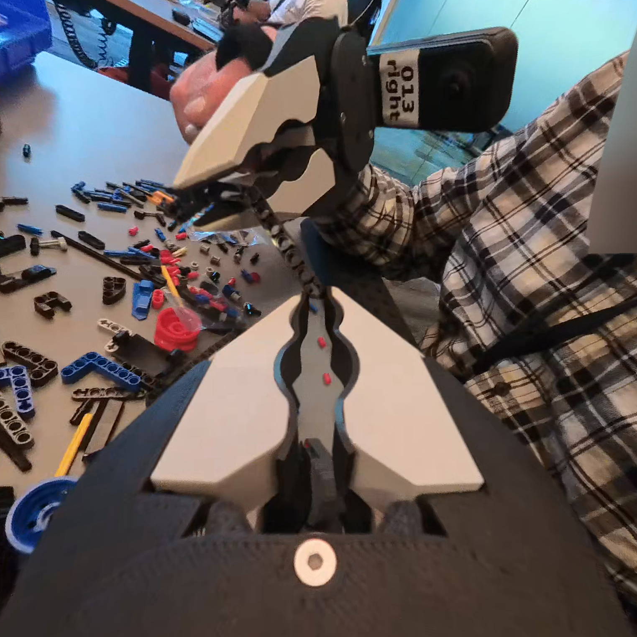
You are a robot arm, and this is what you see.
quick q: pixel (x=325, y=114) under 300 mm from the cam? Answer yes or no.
Yes

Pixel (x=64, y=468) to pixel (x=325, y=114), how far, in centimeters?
23.6 cm

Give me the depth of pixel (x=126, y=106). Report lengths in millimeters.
500 mm

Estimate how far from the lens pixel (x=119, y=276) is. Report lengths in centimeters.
27.6 cm

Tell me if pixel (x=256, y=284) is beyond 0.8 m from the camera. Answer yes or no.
No

